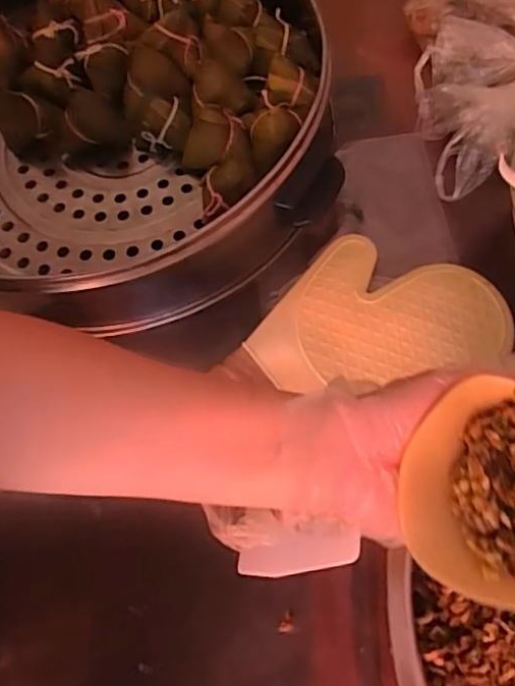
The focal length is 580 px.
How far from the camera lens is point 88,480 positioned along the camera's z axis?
1.093 ft

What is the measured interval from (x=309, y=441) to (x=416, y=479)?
6.0cm

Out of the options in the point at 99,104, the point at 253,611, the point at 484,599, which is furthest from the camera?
the point at 99,104

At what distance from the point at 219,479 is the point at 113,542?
0.779ft

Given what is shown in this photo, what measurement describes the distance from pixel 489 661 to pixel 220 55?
0.56 m

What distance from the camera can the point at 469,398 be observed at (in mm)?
313

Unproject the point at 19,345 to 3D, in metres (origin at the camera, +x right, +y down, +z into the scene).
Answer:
(-0.123, -0.003, 0.333)

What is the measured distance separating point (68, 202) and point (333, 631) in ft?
1.51

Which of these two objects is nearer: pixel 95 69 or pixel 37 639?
pixel 37 639

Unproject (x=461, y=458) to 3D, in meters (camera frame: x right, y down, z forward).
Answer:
(0.112, 0.060, 0.319)

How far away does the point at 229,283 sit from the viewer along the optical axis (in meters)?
0.56

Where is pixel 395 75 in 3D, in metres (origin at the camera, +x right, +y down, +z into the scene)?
(0.164, -0.318, 0.632)

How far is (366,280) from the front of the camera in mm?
525

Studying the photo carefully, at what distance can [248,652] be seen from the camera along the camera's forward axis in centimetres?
48.2

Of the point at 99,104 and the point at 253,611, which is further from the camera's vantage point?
the point at 99,104

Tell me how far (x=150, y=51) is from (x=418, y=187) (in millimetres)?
322

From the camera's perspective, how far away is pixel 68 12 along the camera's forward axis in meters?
0.66

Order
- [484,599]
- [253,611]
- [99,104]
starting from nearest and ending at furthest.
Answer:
[484,599] → [253,611] → [99,104]

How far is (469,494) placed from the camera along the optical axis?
1.031ft

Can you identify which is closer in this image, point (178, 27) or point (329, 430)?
point (329, 430)

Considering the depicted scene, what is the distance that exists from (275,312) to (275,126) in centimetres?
18.0

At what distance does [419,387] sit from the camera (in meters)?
0.32

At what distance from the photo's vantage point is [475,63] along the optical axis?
0.54m
